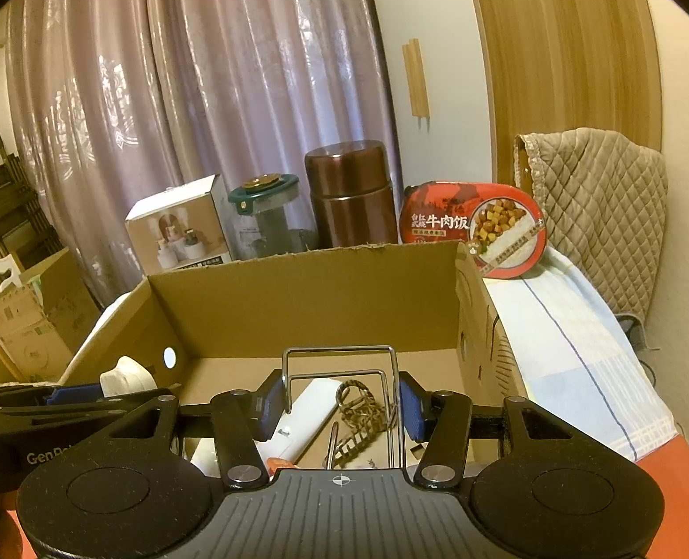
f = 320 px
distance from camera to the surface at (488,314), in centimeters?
18.8 cm

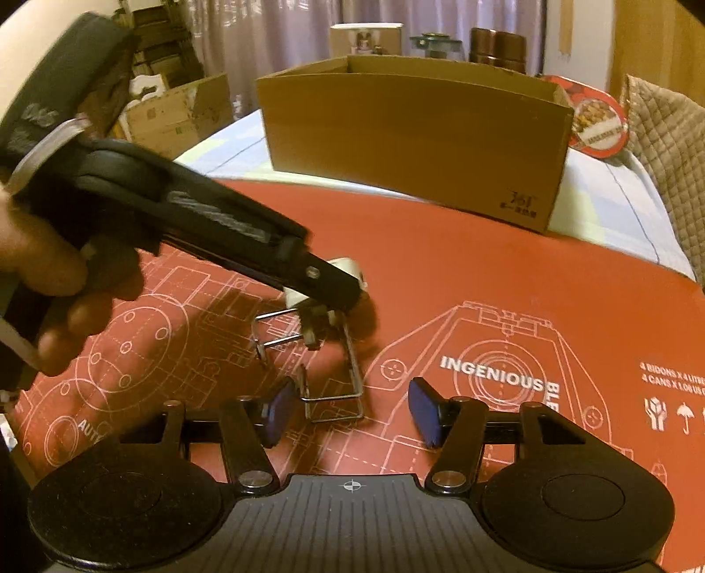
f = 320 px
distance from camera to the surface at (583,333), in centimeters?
19.6 cm

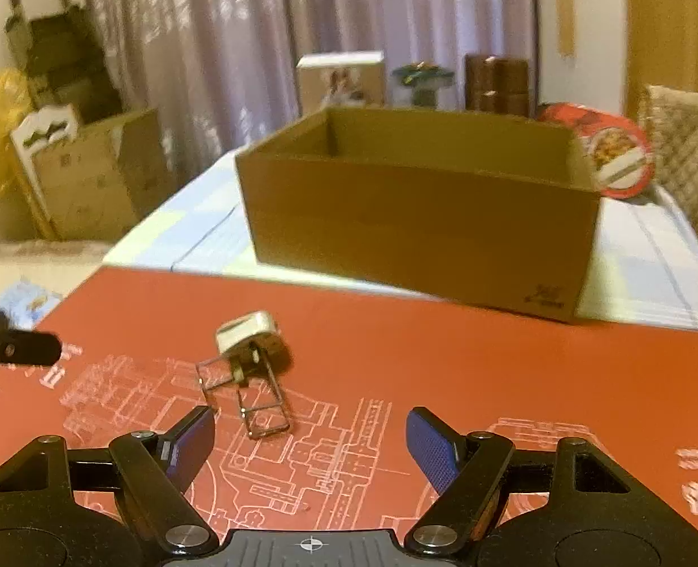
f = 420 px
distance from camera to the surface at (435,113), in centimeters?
48.9 cm

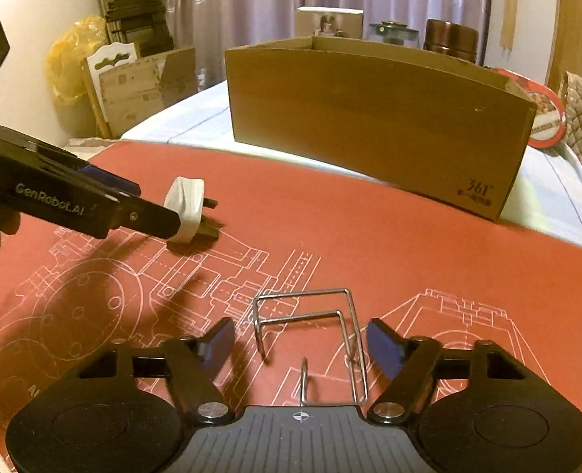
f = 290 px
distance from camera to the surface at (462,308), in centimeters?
18.0 cm

